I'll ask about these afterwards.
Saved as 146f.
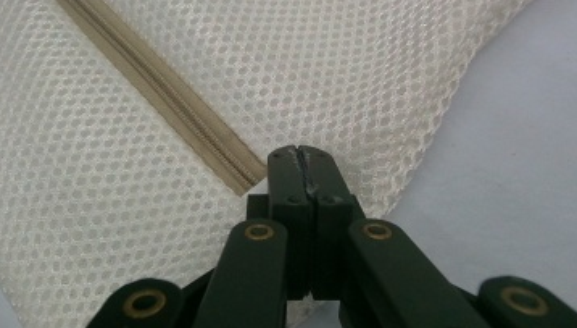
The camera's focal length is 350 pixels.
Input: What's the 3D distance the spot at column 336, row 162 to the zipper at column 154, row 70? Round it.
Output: around 0.07m
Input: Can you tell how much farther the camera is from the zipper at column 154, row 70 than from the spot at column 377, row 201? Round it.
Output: around 0.03m
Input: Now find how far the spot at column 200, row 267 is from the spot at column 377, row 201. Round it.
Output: around 0.05m
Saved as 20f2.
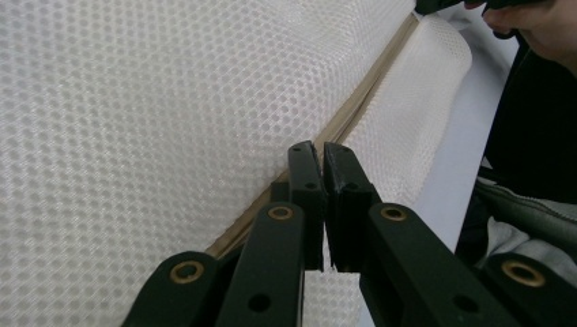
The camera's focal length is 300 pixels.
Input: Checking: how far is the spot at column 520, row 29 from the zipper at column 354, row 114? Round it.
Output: around 0.23m
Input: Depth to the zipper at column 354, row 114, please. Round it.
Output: around 0.19m
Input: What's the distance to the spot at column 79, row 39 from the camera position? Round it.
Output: around 0.13m
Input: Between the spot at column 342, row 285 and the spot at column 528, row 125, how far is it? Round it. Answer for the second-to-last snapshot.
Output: around 0.09m
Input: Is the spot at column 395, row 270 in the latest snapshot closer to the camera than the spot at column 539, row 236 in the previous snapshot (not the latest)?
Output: yes
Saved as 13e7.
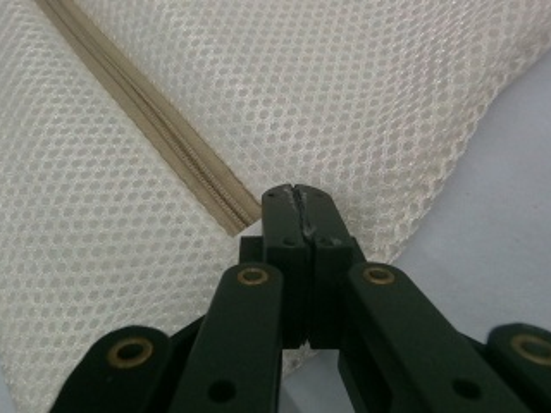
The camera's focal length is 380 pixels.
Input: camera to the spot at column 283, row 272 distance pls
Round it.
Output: around 0.08m
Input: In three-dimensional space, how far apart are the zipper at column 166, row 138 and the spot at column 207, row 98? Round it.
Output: around 0.02m
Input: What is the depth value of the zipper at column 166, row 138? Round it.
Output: around 0.12m
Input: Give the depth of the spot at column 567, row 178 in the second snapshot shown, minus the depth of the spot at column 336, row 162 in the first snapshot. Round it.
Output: 0.26m
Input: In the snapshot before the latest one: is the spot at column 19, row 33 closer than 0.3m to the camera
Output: yes
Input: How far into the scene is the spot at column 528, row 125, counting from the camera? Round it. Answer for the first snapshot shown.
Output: around 0.12m
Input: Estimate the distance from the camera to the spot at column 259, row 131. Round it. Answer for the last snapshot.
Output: around 0.11m
